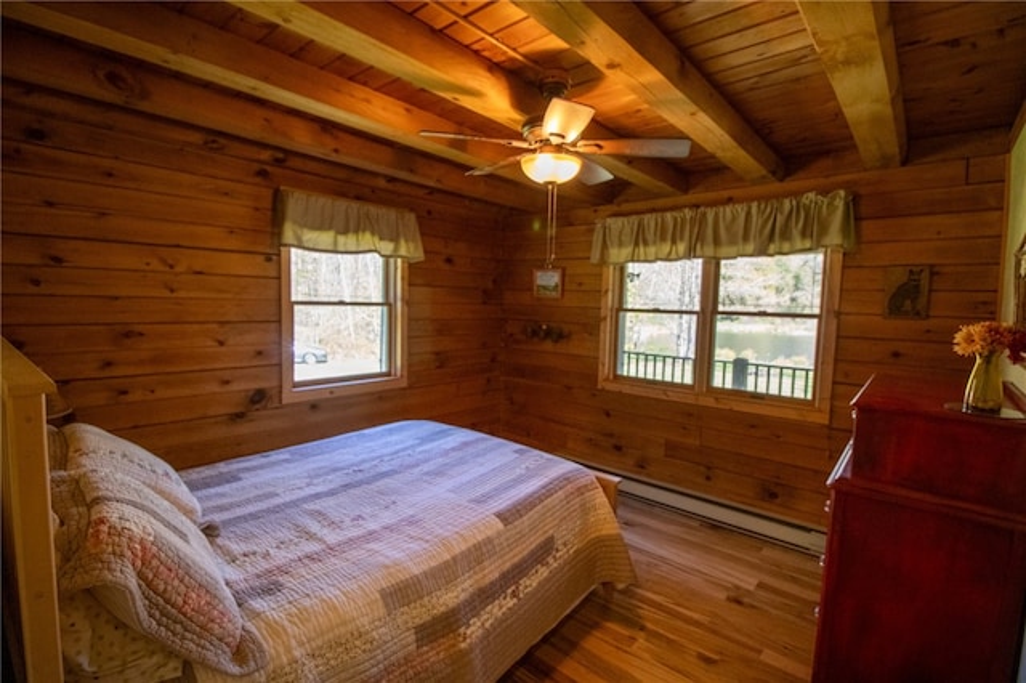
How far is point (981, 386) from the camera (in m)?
1.327
